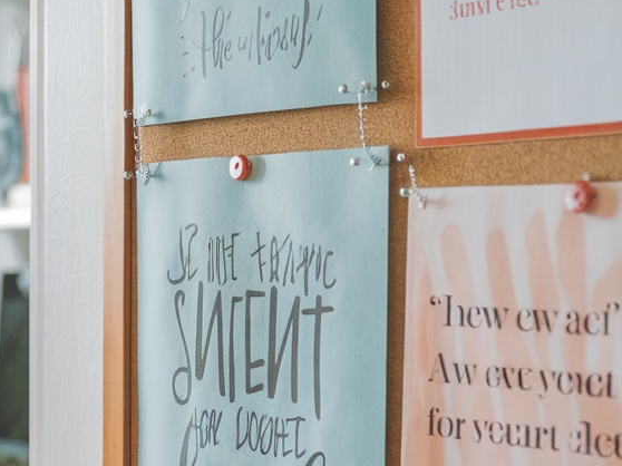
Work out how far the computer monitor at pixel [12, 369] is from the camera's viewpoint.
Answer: 158.1 inches.
